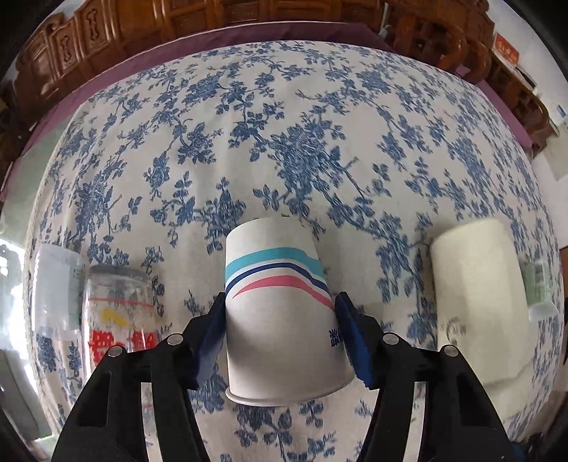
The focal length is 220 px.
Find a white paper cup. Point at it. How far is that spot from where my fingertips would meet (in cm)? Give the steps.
Where the fingertips would meet: at (283, 298), depth ≈ 13.1 cm
White paper cup: at (280, 320), depth ≈ 9.5 cm
Ahead = object depth − fingertip depth = 9.5 − 13.1 = -3.6 cm
Right of the fingertips ≈ -0.1 cm
Down from the fingertips ≈ 0.1 cm
Total distance = √(ahead² + right² + down²) = √((-3.6)² + (-0.1)² + 0.1²) = 3.6 cm
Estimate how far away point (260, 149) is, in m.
0.18
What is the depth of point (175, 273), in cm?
15.0
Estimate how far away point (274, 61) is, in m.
0.23
